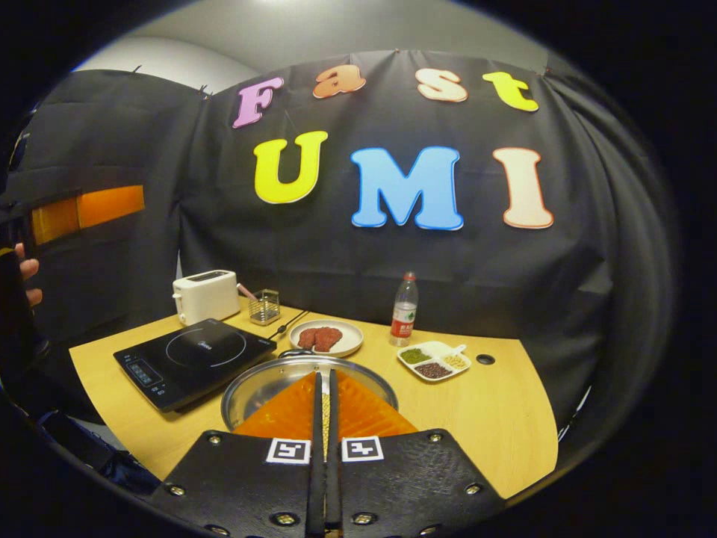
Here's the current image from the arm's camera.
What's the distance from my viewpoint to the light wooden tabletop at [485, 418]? approx. 319 mm
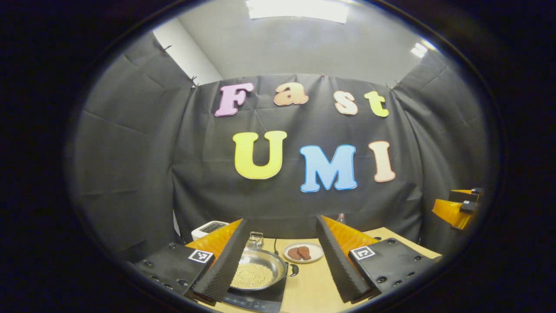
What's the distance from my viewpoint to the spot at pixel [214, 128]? approx. 913 mm
